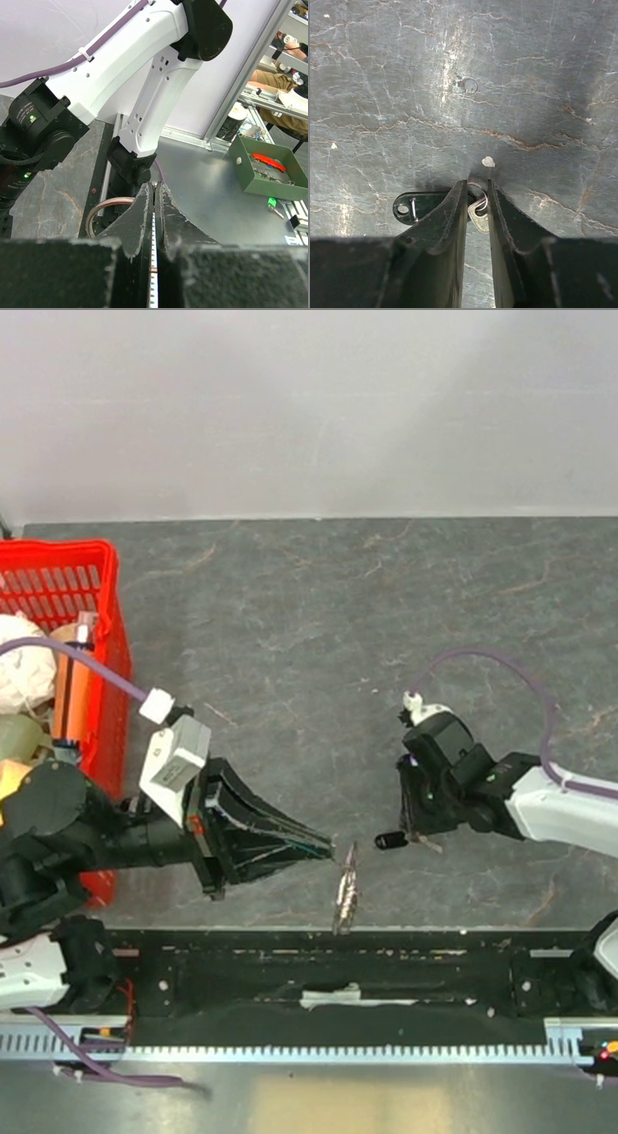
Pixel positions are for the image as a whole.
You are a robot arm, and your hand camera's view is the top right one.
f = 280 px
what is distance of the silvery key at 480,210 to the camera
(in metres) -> Roughly 0.160 metres from the viewpoint.
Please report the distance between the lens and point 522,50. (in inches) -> It's 4.9 inches away.
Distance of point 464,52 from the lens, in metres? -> Estimated at 0.131 metres.
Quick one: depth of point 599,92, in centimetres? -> It's roughly 12.0 centimetres from the lens.
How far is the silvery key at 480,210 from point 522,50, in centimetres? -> Around 8.9 centimetres.
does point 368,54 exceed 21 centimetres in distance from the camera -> no
